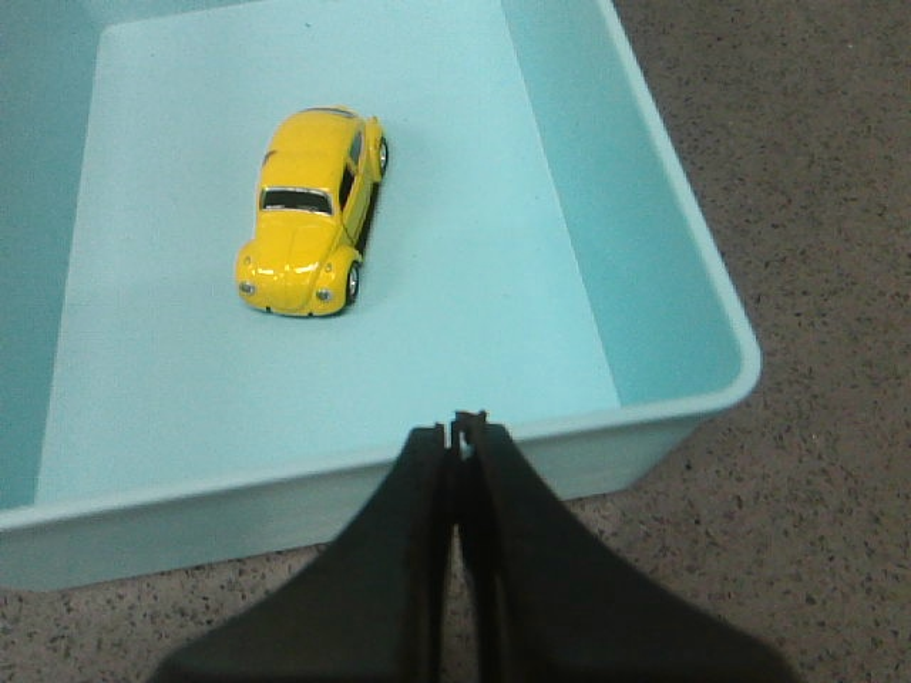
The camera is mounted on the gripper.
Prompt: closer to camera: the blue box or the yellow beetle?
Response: the blue box

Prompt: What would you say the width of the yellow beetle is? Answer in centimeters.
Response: ~4.6 centimetres

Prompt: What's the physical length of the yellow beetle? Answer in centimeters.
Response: ~9.1 centimetres

